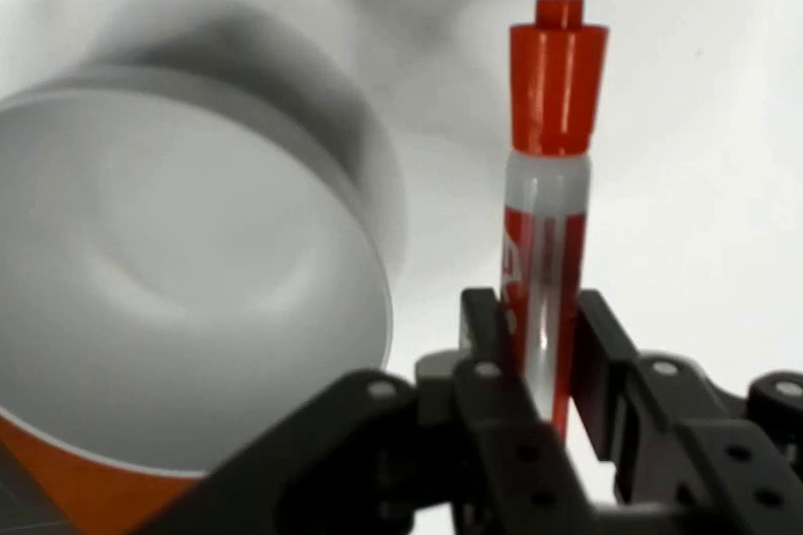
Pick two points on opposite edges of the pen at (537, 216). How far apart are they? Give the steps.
Actual size ≈ 1.6 cm
Endpoints: (504, 213), (585, 221)
Size in pixels = sqrt((585 - 504)^2 + (221 - 213)^2) = 81 px
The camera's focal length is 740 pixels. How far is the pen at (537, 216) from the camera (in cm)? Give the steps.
Depth = focal length * actual size / size in pixels = 740 * 1.6 / 81 = 14.6 cm
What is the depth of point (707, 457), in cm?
9.6
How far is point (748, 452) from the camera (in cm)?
9.8
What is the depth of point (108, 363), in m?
0.32
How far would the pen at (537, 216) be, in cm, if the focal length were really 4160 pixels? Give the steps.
Depth = focal length * actual size / size in pixels = 4160 * 1.6 / 81 = 82.2 cm
